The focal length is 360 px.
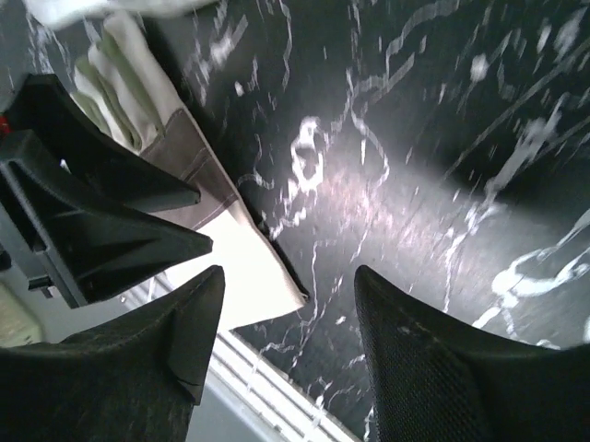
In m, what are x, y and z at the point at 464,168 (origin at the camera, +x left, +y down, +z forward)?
(-0.079, -0.026, 0.169)

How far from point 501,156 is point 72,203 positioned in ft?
0.639

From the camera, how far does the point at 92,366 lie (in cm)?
5.1

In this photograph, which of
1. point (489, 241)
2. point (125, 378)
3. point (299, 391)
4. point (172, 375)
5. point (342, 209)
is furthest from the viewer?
point (299, 391)

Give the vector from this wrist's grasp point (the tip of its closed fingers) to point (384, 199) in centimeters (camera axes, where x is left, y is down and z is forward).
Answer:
(-5.1, -3.3, 4.7)

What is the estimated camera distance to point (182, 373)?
92mm

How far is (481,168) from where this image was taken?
164 millimetres

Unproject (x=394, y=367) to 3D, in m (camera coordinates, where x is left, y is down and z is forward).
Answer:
(-0.025, 0.036, 0.092)

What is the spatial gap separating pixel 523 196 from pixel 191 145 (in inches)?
8.15

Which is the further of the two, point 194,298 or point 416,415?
point 194,298

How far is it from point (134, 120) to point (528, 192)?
0.272 metres

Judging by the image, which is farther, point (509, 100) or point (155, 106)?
point (155, 106)

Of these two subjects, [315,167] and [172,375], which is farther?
[315,167]

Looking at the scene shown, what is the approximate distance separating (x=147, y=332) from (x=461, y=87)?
0.157 metres

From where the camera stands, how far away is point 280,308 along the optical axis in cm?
27.1

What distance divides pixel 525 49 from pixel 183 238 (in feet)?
0.633

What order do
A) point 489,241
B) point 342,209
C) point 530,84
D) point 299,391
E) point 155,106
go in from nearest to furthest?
point 530,84
point 489,241
point 342,209
point 155,106
point 299,391

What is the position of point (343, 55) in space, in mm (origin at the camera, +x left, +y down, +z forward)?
(-24, -86, 182)

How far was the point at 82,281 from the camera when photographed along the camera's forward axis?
7.75 inches

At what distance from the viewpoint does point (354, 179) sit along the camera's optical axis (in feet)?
0.664

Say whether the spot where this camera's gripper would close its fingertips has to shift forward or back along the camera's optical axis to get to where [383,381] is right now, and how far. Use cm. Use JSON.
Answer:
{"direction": "back", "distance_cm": 4.8}

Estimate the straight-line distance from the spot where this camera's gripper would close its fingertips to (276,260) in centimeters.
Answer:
10.4

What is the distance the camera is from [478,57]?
0.494ft

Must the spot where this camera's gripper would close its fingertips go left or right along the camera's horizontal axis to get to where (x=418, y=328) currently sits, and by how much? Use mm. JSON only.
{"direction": "right", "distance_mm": 31}

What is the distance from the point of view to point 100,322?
0.483 m

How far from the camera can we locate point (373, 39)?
0.563ft

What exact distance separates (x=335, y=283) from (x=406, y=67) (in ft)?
0.436
